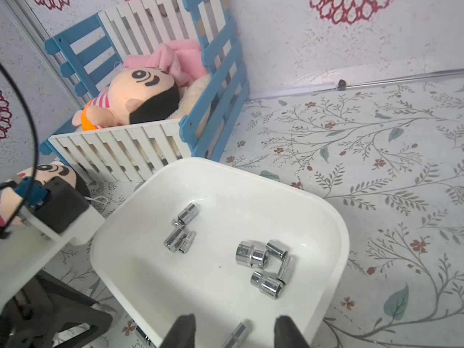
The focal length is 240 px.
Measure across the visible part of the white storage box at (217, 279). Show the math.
True span ≈ 17.0 cm
Opposite edges: (153, 342), (307, 192)
Apparent span = √((307 − 153)² + (342 − 192)²) = 215 px
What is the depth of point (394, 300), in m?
0.210
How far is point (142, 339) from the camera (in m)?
0.251
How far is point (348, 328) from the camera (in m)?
0.206
